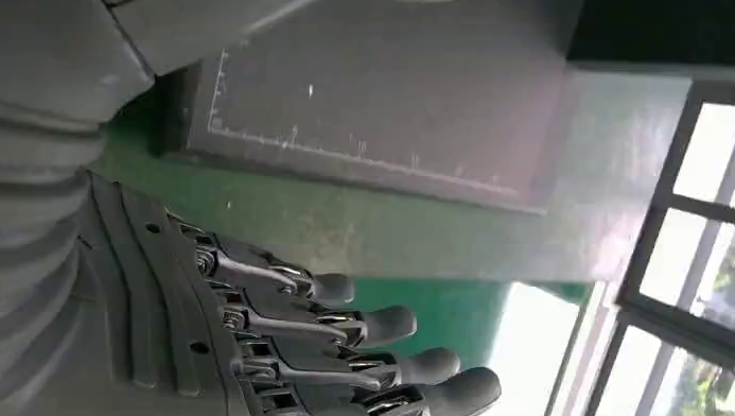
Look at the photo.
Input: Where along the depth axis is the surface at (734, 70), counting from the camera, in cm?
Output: approximately 28.2 cm
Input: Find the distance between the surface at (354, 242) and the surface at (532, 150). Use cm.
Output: approximately 18.0 cm
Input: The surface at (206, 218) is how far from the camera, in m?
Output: approximately 0.258 m
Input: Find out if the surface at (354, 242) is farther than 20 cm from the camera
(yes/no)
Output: yes
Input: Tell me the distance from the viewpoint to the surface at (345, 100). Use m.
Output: approximately 0.266 m
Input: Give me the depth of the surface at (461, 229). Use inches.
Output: approximately 14.8 in
